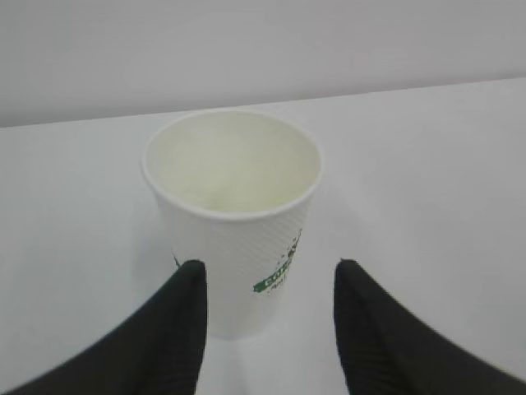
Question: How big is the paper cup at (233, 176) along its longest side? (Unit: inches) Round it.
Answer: 4 inches

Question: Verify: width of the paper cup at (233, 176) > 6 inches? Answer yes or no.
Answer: No

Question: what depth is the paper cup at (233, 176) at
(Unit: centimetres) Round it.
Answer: 24 centimetres

